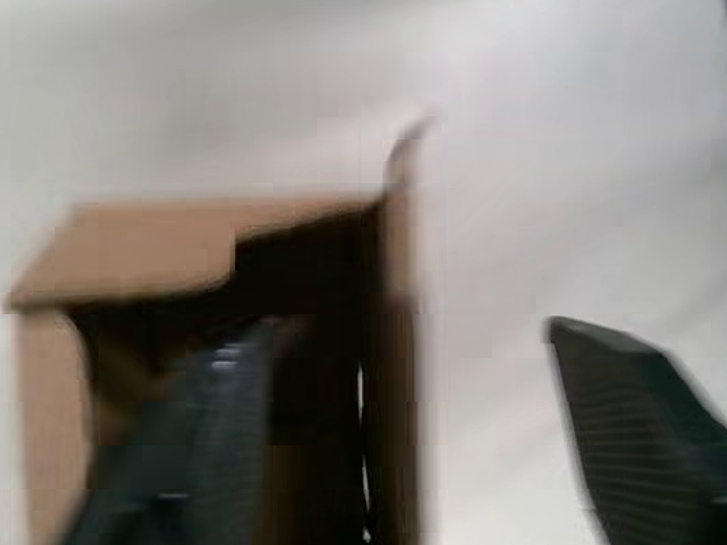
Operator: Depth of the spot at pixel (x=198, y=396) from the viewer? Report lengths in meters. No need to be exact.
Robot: 0.06 m
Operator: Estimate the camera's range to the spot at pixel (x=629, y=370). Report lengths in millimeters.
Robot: 70 mm
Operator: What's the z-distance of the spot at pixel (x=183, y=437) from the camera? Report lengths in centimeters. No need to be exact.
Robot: 6 cm
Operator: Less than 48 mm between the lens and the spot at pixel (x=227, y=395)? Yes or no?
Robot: No
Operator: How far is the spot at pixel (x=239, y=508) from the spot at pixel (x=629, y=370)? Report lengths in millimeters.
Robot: 55 mm
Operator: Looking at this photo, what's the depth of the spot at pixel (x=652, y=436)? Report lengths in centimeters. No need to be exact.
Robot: 6 cm
